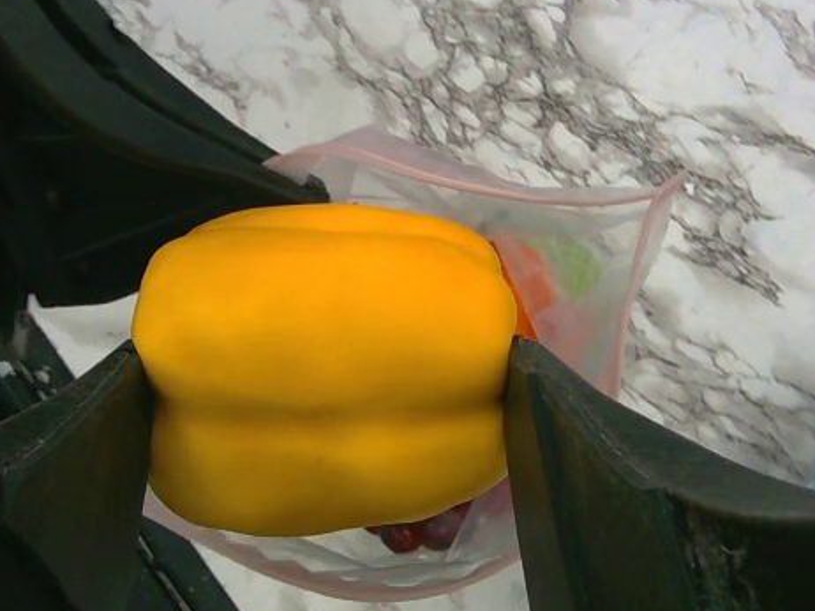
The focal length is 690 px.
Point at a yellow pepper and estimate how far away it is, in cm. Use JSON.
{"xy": [321, 345], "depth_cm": 12.7}
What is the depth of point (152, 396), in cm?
13.1
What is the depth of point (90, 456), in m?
0.101
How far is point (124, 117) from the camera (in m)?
0.158
